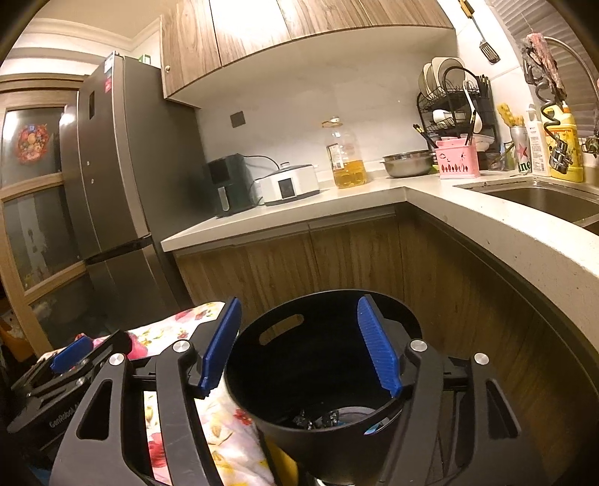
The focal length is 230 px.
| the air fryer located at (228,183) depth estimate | 110 cm |
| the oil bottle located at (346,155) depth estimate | 98 cm |
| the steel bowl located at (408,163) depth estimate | 91 cm |
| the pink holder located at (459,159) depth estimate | 58 cm |
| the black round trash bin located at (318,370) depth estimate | 36 cm |
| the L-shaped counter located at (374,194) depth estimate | 68 cm |
